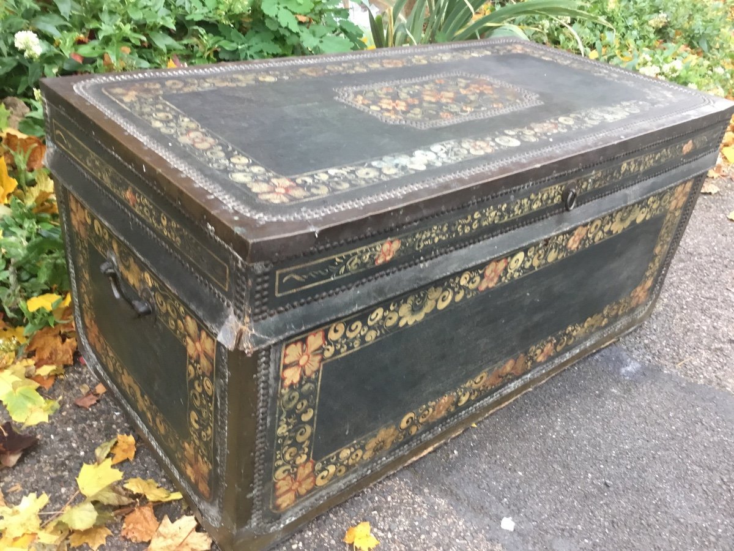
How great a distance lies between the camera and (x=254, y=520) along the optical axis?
48.8 inches

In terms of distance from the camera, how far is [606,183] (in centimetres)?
147

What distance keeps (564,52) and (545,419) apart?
1.22 meters

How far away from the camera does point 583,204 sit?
145cm

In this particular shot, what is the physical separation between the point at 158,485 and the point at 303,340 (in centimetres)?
66

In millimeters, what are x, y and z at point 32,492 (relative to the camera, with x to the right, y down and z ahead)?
(-752, 488, 1404)

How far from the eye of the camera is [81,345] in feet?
5.60

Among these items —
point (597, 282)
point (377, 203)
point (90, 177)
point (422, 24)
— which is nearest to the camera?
point (377, 203)

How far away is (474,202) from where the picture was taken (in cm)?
117

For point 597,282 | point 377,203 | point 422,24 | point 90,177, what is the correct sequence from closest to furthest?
1. point 377,203
2. point 90,177
3. point 597,282
4. point 422,24

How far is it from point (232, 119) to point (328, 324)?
0.49 meters

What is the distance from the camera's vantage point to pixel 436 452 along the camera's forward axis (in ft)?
5.41

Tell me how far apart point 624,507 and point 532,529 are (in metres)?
0.27

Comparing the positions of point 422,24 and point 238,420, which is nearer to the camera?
point 238,420

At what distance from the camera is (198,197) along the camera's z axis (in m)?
0.96

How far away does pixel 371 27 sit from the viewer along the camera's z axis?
2785 mm

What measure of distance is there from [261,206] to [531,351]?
1002mm

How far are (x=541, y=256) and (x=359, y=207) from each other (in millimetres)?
616

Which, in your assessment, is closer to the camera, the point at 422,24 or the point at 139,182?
the point at 139,182

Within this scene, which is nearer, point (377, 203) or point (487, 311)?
point (377, 203)

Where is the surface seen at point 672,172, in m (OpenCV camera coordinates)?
(0.82, -0.28, 1.68)

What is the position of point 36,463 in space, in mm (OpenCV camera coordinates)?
(-785, 447, 1481)

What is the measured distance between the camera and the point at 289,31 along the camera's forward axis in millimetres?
2199
